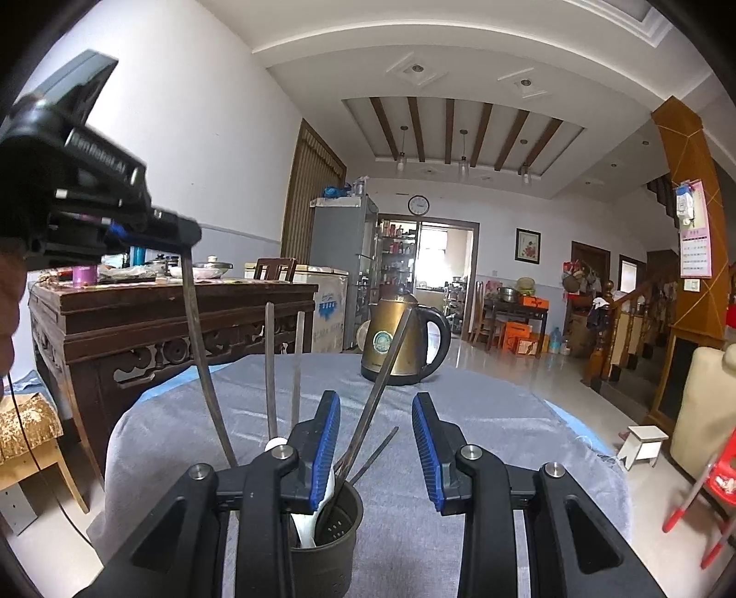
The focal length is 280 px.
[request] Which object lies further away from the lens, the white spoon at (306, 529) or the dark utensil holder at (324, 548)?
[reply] The white spoon
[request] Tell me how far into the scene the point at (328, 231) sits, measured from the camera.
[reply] 3.14 meters
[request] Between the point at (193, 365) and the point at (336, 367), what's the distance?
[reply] 0.36 meters
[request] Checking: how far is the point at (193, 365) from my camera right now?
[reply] 0.56 meters
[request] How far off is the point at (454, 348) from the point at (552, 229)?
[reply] 2.90 meters
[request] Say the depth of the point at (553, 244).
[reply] 4.12 meters
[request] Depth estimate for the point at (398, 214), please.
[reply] 4.70 meters
